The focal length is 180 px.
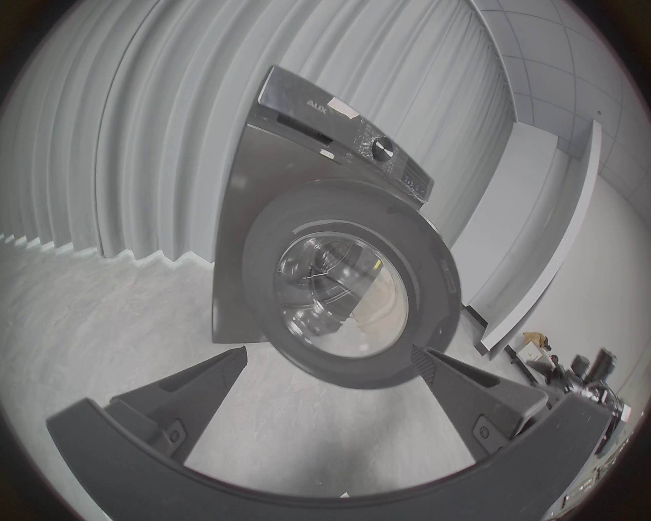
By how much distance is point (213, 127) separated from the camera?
22.20 inches

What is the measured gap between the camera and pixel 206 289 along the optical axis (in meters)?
0.775

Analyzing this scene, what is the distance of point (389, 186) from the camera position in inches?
17.96

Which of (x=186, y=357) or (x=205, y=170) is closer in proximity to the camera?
(x=186, y=357)

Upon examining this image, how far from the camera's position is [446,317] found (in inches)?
9.69

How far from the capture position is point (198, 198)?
2.345 ft

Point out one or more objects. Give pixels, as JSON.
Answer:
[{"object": "white wall panel", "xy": [542, 238]}, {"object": "door", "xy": [352, 286]}]

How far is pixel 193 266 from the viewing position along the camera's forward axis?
838mm

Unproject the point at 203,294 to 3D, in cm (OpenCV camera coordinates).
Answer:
(-58.3, 16.6, 73.9)

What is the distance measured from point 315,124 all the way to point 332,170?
0.355 ft

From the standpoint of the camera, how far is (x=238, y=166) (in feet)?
0.963

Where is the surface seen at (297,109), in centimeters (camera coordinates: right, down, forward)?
(-5.0, -27.8, 26.0)

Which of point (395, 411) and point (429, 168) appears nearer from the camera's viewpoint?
point (395, 411)

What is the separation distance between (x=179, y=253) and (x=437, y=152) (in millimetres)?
1906

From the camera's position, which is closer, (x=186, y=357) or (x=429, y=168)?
(x=186, y=357)

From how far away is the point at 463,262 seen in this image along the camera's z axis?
6.692ft

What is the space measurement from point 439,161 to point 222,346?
1870 mm

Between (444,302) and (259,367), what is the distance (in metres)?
0.661
